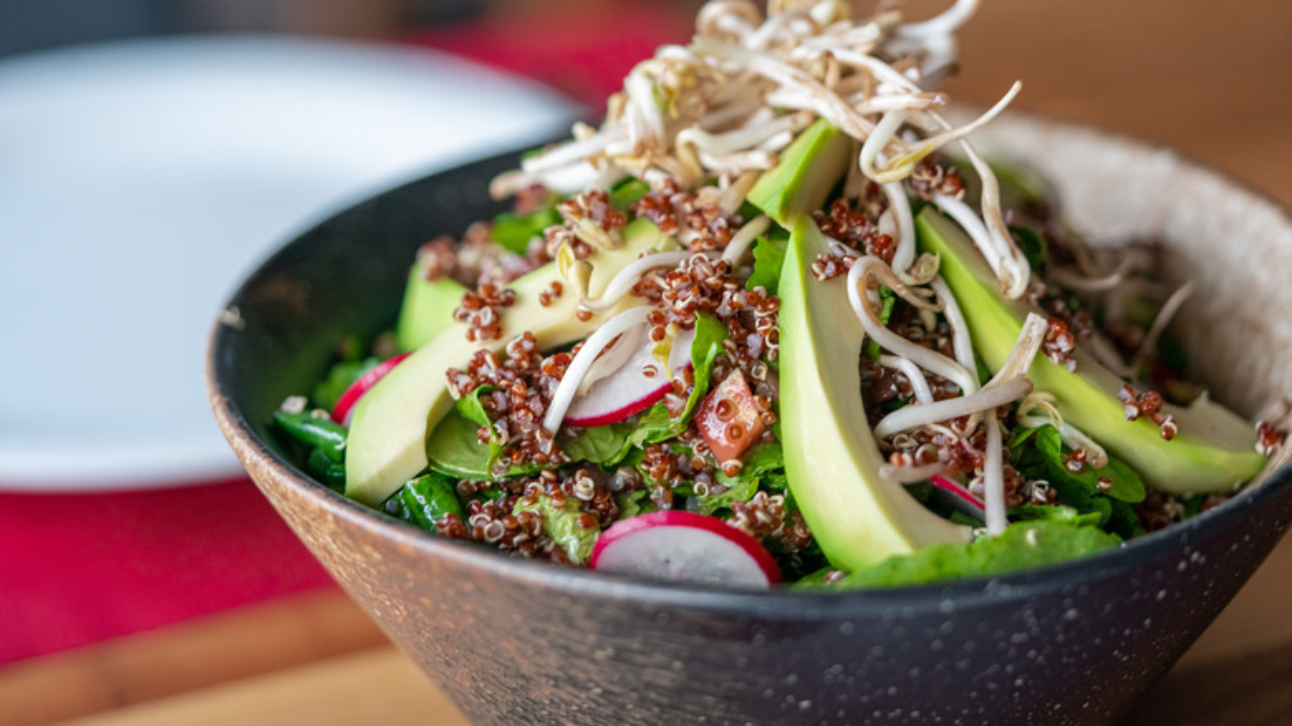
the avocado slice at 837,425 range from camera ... 327 mm
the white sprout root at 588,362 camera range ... 354 mm
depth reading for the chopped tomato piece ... 346 mm
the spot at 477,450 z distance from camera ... 365 mm
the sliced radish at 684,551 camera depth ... 331 mm
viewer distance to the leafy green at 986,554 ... 310 mm
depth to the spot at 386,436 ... 361 mm
